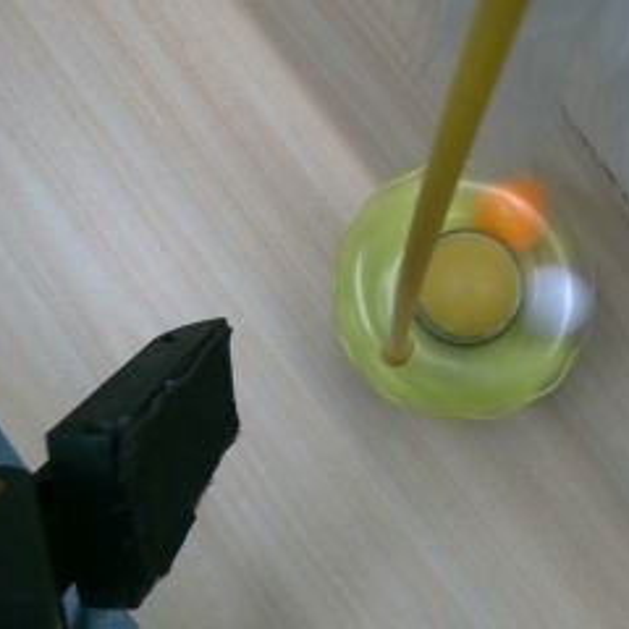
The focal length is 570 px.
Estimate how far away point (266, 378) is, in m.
0.231
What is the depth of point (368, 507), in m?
0.228
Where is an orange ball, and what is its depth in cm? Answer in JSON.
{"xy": [509, 208], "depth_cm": 18.3}
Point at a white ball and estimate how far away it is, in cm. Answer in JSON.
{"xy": [556, 313], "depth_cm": 18.1}
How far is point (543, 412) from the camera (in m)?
0.232
